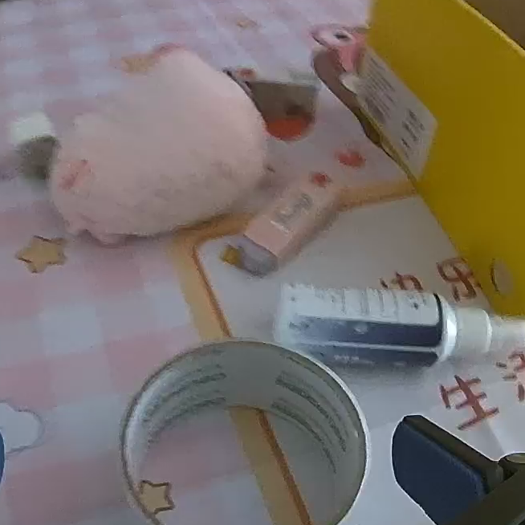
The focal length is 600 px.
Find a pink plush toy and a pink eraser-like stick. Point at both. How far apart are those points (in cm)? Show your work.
Pink plush toy: at (159, 151), depth ≈ 27.2 cm
Pink eraser-like stick: at (291, 219), depth ≈ 29.9 cm
Gap across the image ≈ 7.1 cm
Depth gap = 29.9 - 27.2 = 2.7 cm
Straight-line distance = √(gap across the image² + depth gap²) = √(7.1² + 2.7²) = 7.6 cm
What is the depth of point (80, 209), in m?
0.283
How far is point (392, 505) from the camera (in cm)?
21.7
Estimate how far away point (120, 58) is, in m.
0.447
